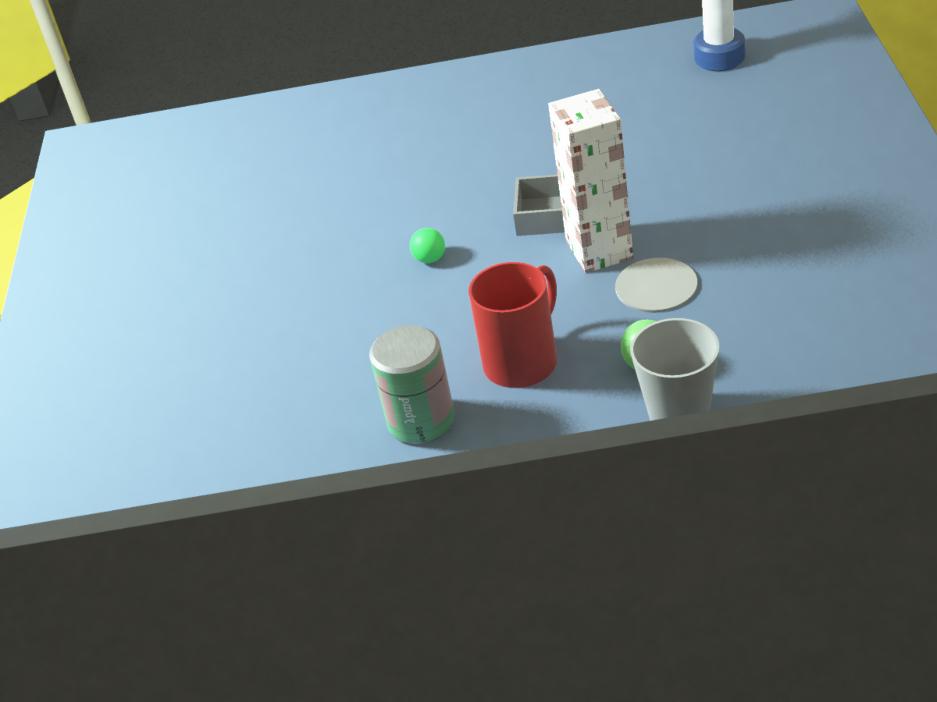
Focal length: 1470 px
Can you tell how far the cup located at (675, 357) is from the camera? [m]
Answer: around 1.53 meters
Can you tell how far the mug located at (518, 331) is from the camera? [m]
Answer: around 1.55 meters
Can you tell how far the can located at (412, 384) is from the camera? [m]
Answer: around 1.50 meters
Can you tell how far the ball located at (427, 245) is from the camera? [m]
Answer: around 1.76 meters
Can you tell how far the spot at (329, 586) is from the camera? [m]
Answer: around 1.13 meters
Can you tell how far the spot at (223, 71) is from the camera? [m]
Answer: around 3.94 meters
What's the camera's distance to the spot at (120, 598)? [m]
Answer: around 1.12 meters
